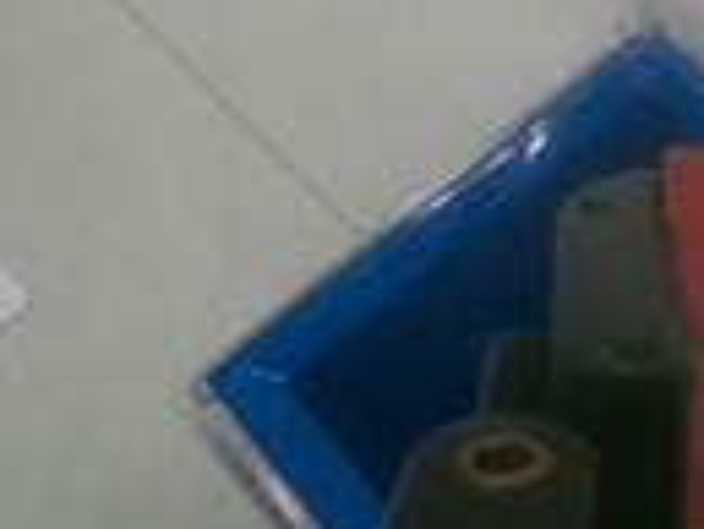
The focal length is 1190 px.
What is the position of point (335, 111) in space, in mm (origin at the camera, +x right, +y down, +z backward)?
(-2, -25, -201)

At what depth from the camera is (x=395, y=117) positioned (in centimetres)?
19.8

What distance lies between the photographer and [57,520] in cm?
18.2

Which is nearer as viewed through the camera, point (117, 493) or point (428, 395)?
point (428, 395)

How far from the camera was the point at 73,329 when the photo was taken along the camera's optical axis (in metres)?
0.195

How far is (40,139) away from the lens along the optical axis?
0.213 metres

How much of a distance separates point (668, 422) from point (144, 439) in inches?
4.71

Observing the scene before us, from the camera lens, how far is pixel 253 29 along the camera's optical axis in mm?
213

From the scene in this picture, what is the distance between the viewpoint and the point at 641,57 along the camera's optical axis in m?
0.170

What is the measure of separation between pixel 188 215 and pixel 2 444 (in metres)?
0.043

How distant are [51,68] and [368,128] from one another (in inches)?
2.32

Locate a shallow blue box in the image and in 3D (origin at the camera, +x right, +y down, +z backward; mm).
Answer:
(395, 335), at (6, 10, -163)

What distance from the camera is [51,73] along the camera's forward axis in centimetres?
21.8

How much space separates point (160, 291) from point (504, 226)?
2.26 inches

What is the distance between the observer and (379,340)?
164 mm

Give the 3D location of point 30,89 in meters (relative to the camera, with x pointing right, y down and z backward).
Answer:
(-0.053, -0.030, -0.218)
